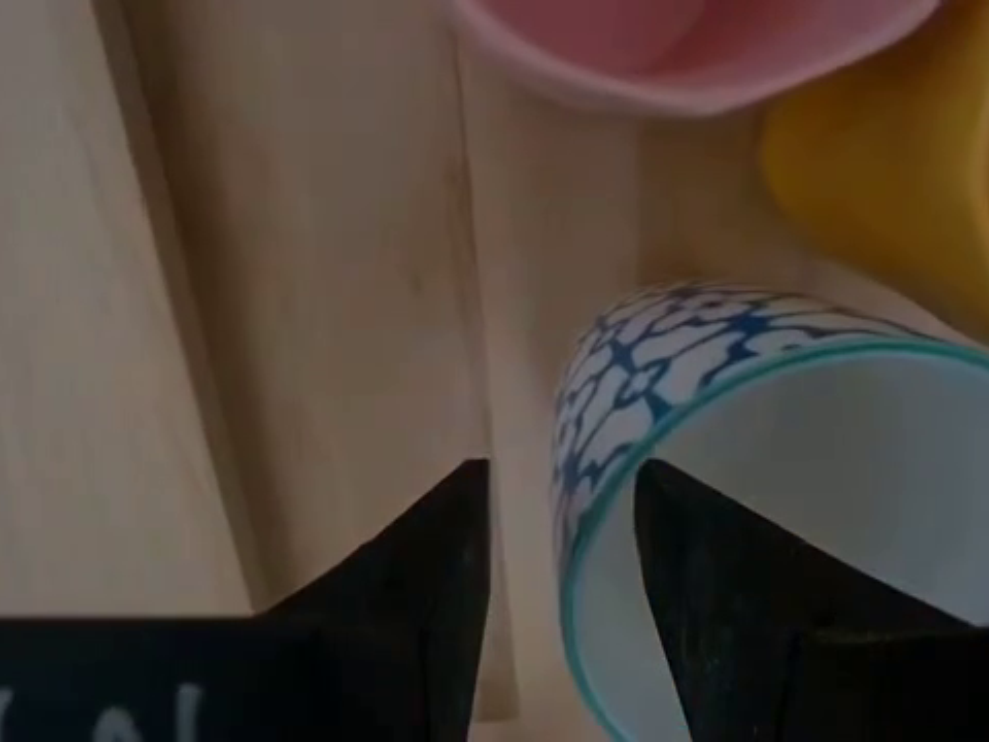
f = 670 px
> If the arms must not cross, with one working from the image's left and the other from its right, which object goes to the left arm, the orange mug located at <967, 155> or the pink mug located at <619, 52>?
the pink mug
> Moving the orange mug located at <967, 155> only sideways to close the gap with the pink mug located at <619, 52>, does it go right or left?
left
